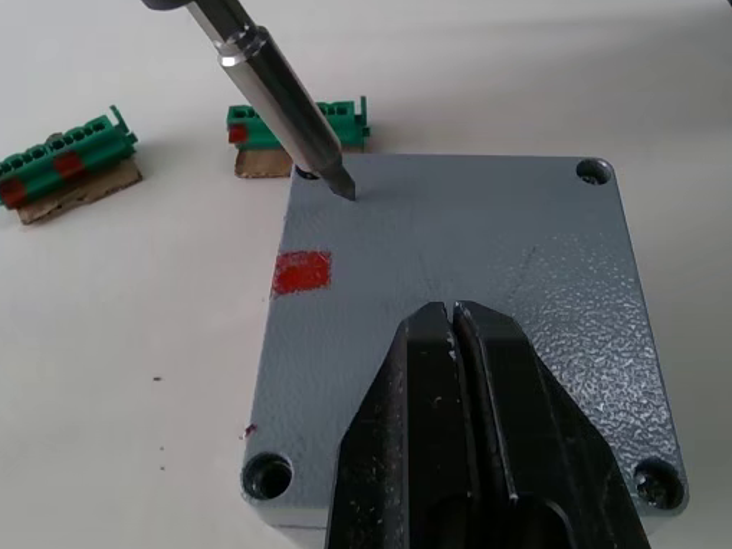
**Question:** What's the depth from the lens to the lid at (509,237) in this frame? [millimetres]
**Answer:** The depth of the lid at (509,237) is 114 millimeters.

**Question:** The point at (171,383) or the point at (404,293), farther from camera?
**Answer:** Comparing how far the point at (171,383) and the point at (404,293) are from the camera, the farther is the point at (171,383).

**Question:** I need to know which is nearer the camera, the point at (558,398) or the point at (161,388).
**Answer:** Out of the point at (558,398) and the point at (161,388), closest to the camera is the point at (558,398).

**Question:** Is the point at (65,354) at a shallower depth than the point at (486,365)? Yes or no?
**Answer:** No

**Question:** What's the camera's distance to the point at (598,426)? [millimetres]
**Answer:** From the lens, the point at (598,426) is about 91 millimeters away.

